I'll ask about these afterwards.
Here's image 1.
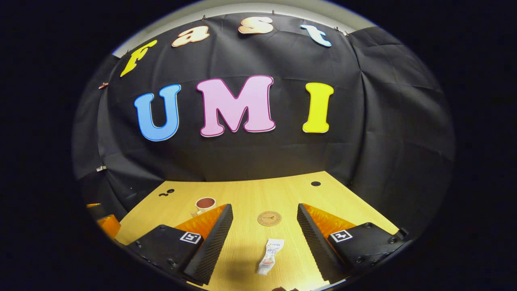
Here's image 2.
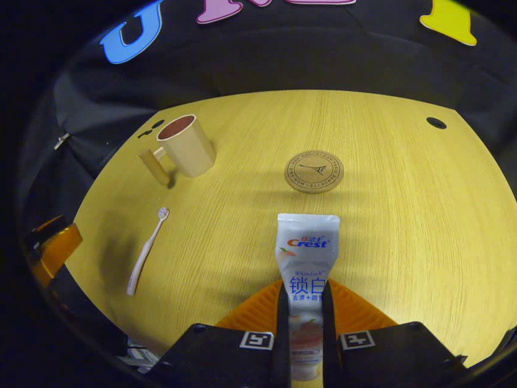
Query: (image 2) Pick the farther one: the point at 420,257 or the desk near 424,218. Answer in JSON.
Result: {"answer": "desk near 424,218"}
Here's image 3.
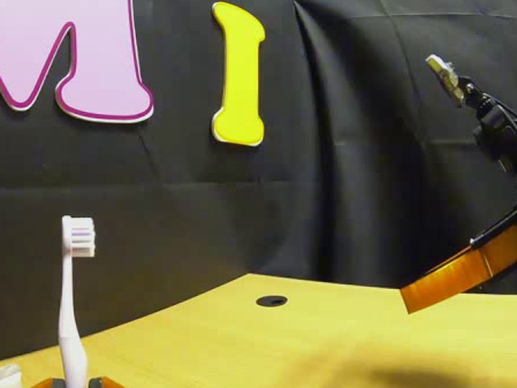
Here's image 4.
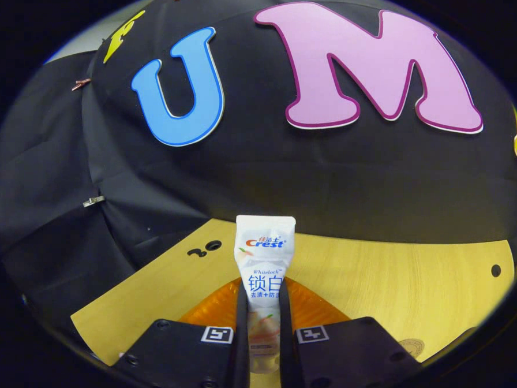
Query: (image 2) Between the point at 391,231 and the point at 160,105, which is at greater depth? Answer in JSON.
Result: {"answer": "point at 160,105"}
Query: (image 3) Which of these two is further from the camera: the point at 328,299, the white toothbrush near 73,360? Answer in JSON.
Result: {"answer": "point at 328,299"}
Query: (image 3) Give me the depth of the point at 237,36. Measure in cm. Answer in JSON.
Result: {"answer_cm": 65.7}
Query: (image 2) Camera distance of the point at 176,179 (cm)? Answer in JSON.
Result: {"answer_cm": 38.4}
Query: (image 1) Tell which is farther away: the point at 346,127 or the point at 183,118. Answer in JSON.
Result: {"answer": "point at 346,127"}
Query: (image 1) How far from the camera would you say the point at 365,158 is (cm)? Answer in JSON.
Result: {"answer_cm": 60.7}
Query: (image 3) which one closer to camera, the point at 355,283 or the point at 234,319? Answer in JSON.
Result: {"answer": "point at 234,319"}
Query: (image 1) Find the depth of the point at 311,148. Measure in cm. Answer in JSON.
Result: {"answer_cm": 70.0}
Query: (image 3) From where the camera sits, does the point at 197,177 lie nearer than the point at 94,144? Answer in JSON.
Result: {"answer": false}
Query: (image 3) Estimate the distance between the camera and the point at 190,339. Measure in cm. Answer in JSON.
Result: {"answer_cm": 43.7}
